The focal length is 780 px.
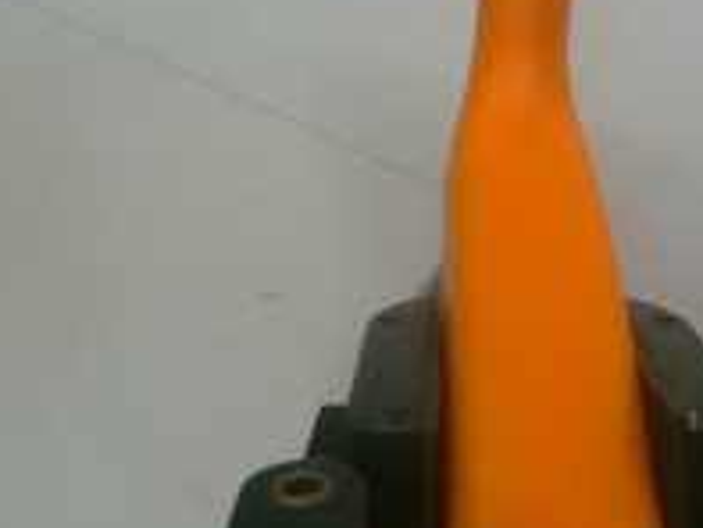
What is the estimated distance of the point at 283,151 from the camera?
0.223m

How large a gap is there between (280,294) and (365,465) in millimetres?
120

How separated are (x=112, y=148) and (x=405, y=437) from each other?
0.638 feet

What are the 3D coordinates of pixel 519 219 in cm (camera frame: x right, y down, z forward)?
(2.4, -0.6, 10.8)

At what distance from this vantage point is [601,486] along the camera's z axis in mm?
76

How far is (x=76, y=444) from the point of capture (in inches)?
7.39

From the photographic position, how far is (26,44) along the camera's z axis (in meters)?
0.297

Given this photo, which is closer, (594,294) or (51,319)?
(594,294)

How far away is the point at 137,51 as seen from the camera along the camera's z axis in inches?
10.75

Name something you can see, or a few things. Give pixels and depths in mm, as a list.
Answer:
- orange handle (537,429): 81 mm

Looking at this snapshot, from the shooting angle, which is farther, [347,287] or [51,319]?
[51,319]

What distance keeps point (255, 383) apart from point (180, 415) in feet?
0.062

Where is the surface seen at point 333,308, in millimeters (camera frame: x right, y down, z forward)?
(-4, 11, 187)

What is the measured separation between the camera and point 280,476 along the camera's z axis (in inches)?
2.87

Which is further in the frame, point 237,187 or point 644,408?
point 237,187

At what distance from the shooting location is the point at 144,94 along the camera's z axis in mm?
258

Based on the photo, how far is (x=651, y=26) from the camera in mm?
208

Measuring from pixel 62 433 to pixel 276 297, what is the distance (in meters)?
0.059
